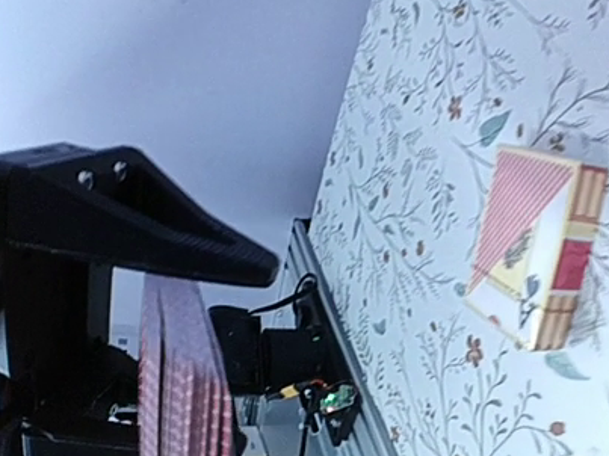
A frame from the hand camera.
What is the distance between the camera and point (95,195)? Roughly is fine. 0.14 metres.
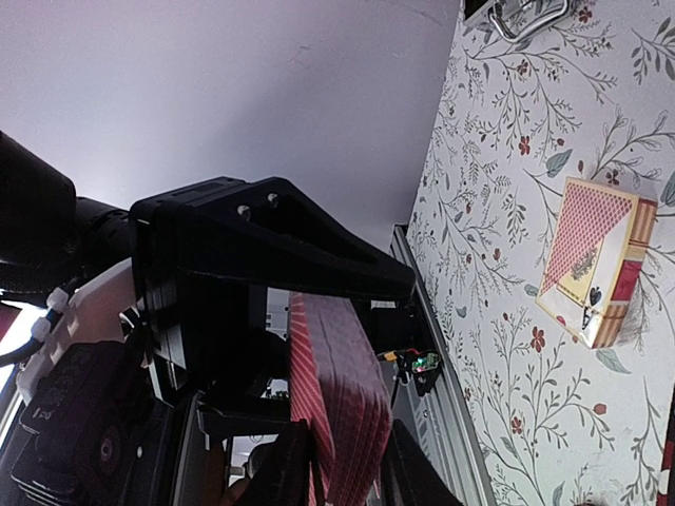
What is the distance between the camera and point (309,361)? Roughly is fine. 0.09 metres.
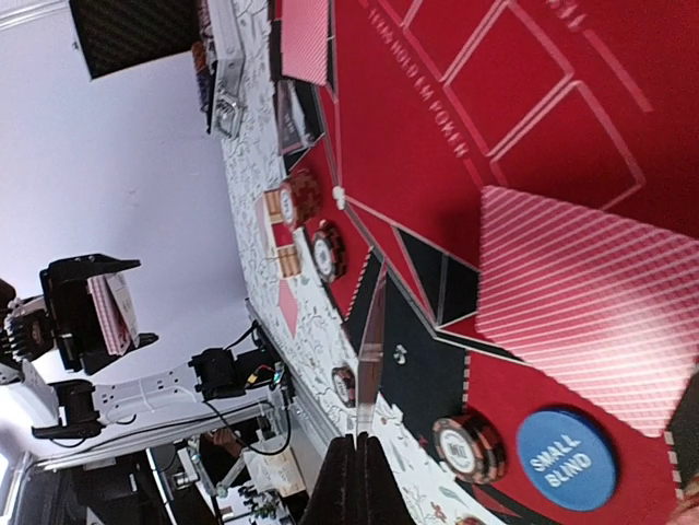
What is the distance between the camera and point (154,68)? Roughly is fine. 0.62 metres.
